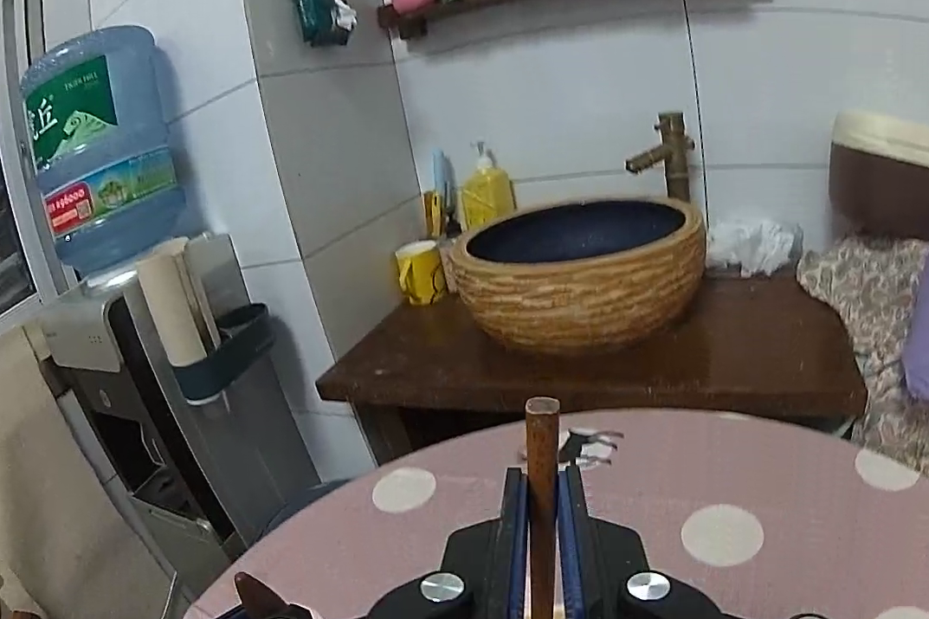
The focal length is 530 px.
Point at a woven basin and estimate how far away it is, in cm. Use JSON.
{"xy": [584, 274], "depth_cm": 63.2}
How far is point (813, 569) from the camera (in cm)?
36.1
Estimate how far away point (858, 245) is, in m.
0.749
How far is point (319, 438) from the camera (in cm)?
97.6
